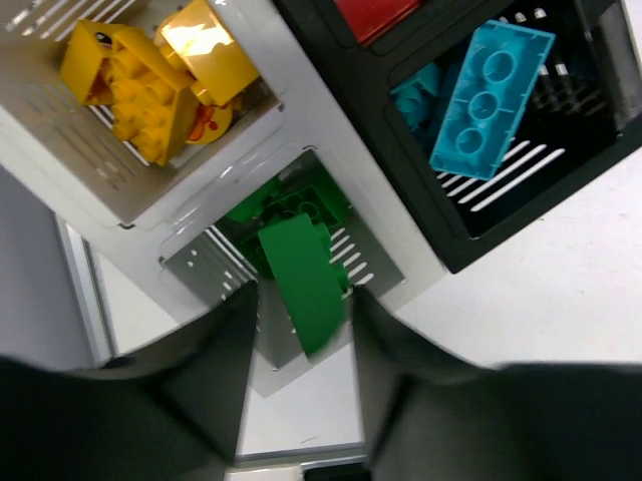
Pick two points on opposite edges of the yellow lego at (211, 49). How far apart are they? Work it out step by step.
Physical span ≈ 2.0 cm
Edges: (186, 68), (230, 36)
Span in pixels = √((230 - 186)² + (68 - 36)²) = 54 px
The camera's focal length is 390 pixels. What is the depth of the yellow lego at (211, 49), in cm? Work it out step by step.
Depth = focal length · physical span / span in pixels = 390 · 2.0 / 54 = 14.4 cm
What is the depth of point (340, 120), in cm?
14.5
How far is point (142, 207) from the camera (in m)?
0.15
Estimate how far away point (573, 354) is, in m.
0.40
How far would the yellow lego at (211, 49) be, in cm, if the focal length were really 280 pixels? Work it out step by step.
Depth = focal length · physical span / span in pixels = 280 · 2.0 / 54 = 10.4 cm
